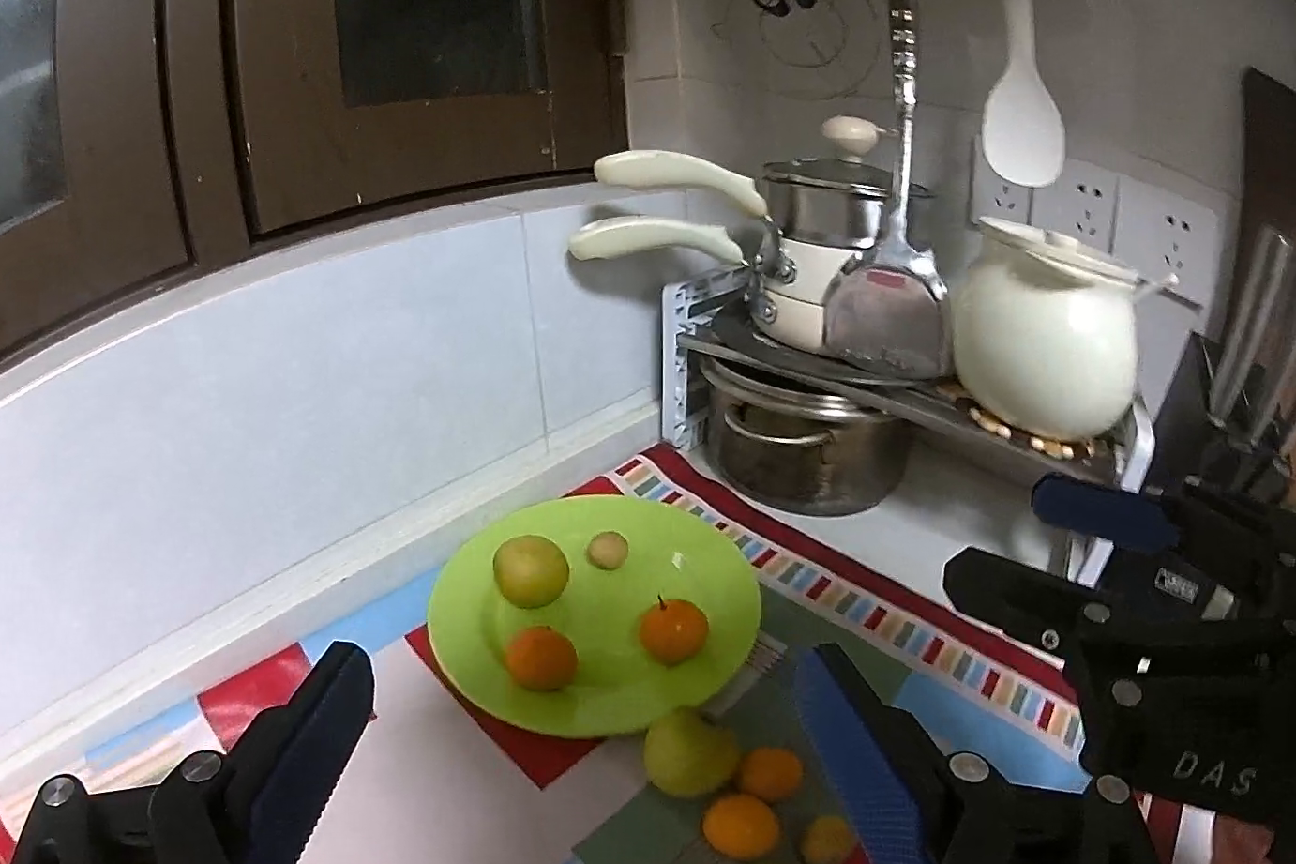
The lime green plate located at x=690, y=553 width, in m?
0.218 m.

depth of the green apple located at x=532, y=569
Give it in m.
0.371 m.

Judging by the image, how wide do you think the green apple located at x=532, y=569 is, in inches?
2.0 in.

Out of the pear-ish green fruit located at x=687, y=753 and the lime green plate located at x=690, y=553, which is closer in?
The pear-ish green fruit.

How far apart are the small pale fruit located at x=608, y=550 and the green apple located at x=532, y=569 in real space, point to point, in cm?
6.6 cm.

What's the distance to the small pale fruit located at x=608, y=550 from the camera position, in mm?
413 mm.

